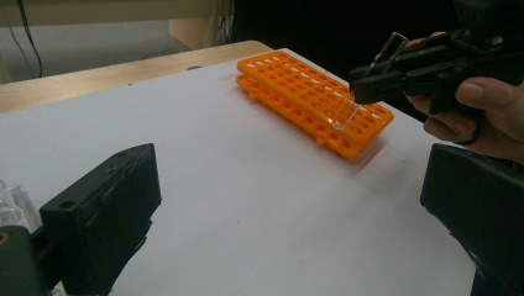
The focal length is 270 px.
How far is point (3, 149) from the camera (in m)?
0.279
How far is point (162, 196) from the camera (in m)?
0.279
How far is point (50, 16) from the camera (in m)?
1.197
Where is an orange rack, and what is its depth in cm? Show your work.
Location: (281, 82)
Edges: (240, 61), (374, 139)
Span in the image = sqrt((374 - 240)^2 + (139 - 61)^2) = 155 px
True span ≈ 24.2 cm
Distance from the camera = focal length * true span / span in the image = 270 * 24.2 / 155 = 42.2 cm
